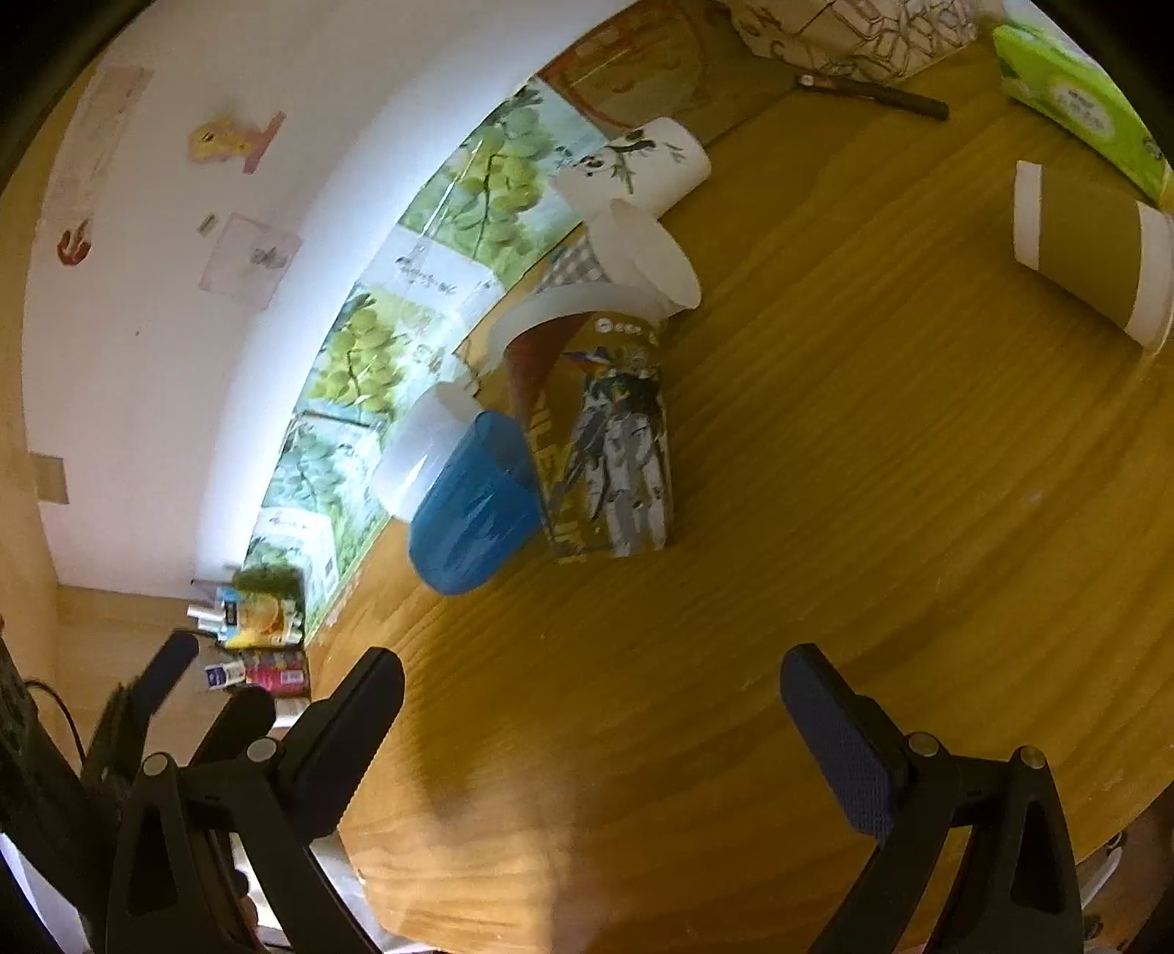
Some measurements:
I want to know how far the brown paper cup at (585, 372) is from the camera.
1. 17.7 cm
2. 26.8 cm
1. 17.7 cm
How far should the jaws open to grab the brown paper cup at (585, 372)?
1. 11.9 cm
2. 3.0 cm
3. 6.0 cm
3. 6.0 cm
